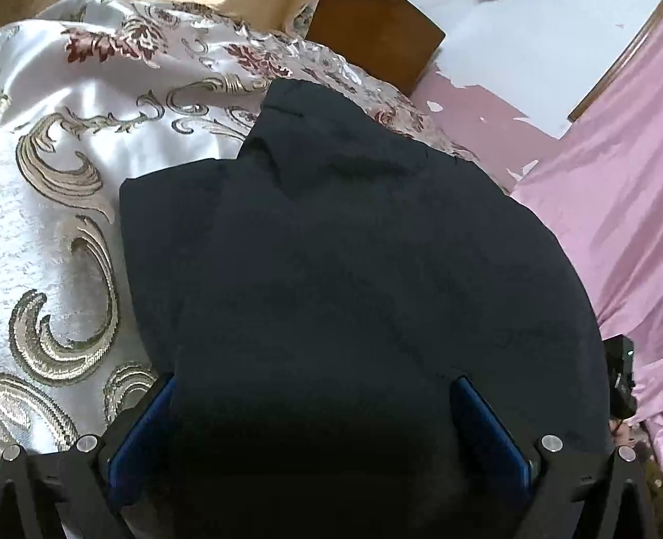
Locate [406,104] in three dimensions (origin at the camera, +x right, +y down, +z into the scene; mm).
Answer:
(366, -797, 1347)

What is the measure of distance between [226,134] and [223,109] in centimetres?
5.7

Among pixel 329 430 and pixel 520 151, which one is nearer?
pixel 329 430

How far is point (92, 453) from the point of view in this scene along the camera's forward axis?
0.05 metres

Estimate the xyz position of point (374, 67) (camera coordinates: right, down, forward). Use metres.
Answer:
(0.226, -1.021, 1.355)

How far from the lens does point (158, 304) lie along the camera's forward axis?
0.346 feet

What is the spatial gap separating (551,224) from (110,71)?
1.02 m

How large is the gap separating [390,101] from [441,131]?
0.25 metres

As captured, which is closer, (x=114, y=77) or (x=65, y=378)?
(x=65, y=378)

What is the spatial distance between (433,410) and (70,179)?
0.601ft

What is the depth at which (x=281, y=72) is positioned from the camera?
0.47 metres

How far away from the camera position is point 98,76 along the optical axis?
0.16m

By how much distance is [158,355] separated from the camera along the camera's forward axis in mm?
97

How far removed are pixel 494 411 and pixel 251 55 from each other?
0.56 m

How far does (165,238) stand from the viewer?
0.401 feet

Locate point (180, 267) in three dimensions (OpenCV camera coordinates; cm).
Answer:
(-6.0, -0.1, 11.6)

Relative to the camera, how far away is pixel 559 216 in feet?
2.49

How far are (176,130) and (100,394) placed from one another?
20.0cm

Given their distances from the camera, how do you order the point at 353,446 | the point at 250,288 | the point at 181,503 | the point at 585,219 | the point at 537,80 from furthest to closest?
the point at 537,80
the point at 585,219
the point at 250,288
the point at 353,446
the point at 181,503

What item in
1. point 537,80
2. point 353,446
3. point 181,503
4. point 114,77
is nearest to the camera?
point 181,503

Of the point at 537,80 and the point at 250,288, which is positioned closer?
the point at 250,288

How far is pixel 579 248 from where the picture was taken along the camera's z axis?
2.338 ft

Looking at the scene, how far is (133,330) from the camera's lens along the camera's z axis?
0.330 ft
